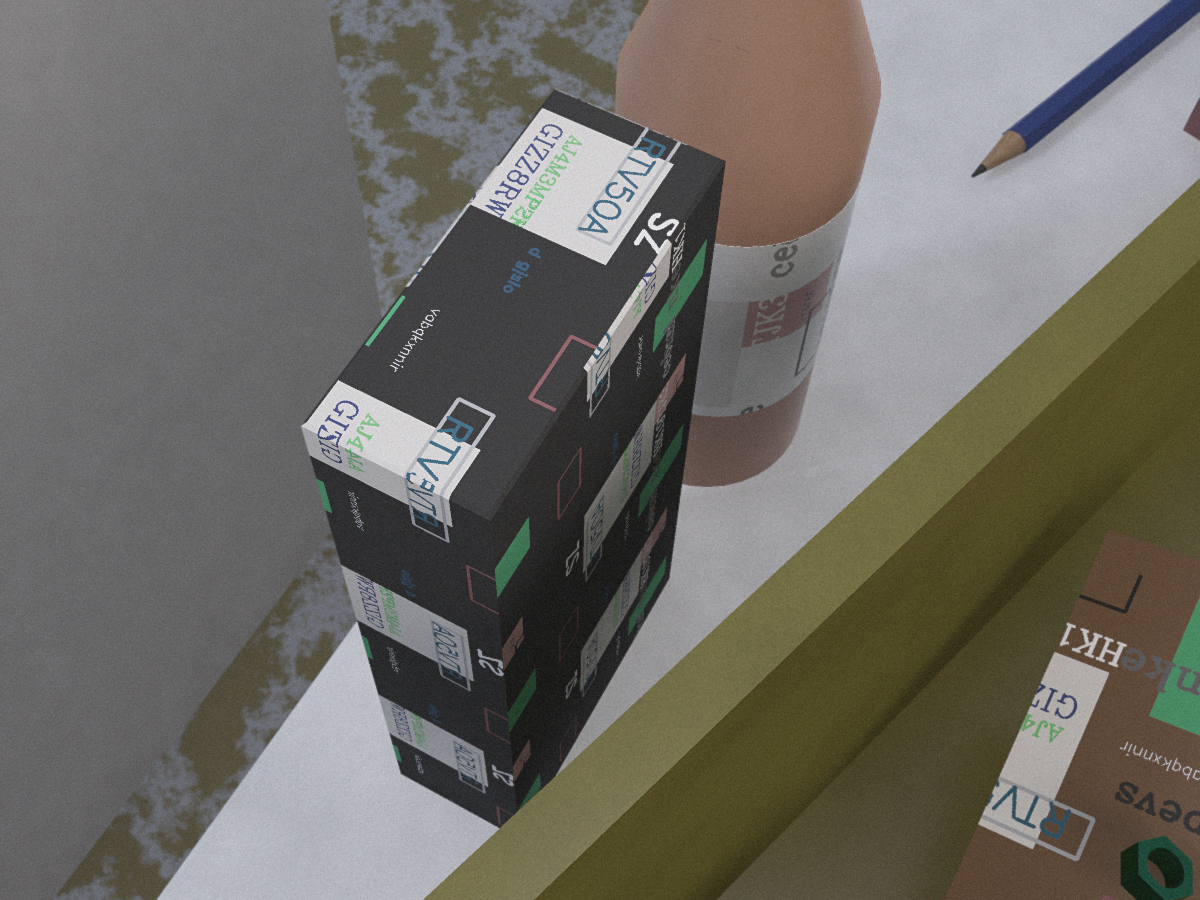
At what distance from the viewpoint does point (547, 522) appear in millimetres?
283

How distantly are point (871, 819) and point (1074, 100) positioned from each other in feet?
0.852

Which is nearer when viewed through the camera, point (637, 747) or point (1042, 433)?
point (637, 747)

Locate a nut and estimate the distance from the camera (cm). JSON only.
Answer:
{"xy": [1168, 865], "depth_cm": 32.9}

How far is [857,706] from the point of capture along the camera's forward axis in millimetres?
349

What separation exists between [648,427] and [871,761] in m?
0.138

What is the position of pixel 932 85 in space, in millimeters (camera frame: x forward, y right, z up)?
(538, 115, 126)

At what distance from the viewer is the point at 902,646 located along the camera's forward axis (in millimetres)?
339

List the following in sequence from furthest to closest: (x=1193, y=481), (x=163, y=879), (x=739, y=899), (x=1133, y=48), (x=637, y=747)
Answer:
(x=163, y=879), (x=1133, y=48), (x=1193, y=481), (x=739, y=899), (x=637, y=747)

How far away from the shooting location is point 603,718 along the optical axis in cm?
42.1

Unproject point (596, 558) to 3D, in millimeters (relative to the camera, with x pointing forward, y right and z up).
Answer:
(337, -1, -23)

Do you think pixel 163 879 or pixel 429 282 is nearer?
pixel 429 282

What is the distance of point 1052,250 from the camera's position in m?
0.503

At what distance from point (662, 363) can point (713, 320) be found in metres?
0.075

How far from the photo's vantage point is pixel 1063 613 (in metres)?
0.436

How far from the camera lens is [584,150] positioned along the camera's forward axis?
28.6 cm

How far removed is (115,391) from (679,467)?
0.632m

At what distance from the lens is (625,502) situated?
33.9 centimetres
